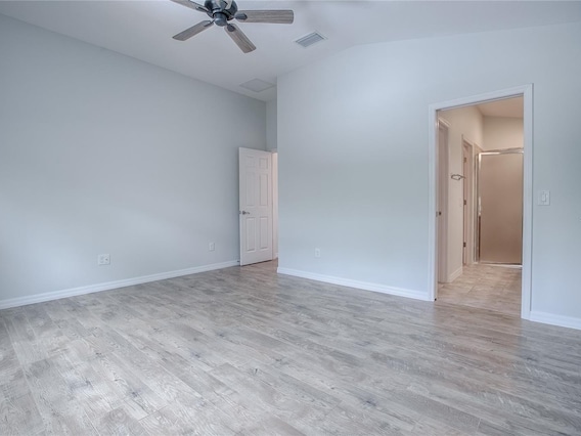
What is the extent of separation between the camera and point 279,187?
15.7ft

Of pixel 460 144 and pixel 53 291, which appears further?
pixel 460 144

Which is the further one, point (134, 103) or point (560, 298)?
point (134, 103)

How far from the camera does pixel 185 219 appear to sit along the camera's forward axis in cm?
475

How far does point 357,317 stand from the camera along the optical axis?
2897 mm

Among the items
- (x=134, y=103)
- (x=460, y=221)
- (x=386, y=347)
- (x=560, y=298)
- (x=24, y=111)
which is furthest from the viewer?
(x=460, y=221)

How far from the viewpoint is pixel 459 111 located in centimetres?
458

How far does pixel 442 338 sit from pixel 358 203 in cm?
189

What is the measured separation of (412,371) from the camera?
1.96 meters

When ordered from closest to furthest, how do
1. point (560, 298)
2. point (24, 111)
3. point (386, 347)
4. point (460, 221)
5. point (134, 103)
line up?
point (386, 347), point (560, 298), point (24, 111), point (134, 103), point (460, 221)

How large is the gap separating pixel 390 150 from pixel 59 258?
4.06 metres

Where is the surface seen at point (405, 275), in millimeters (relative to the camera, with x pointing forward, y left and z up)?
(3547, -1331, -669)

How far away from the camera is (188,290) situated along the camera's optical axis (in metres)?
3.87

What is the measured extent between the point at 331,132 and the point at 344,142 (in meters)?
0.26

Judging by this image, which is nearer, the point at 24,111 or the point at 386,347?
the point at 386,347

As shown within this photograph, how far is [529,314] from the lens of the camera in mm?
2824

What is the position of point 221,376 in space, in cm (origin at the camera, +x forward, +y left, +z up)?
(192, 43, -99)

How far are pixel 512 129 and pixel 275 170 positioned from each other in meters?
4.48

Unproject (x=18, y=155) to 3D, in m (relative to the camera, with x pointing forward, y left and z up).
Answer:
(3.24, 2.90, 0.67)

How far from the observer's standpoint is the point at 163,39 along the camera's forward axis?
11.7 feet

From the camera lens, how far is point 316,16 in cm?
309

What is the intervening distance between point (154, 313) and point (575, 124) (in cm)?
415

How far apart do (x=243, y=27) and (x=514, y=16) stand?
8.23ft
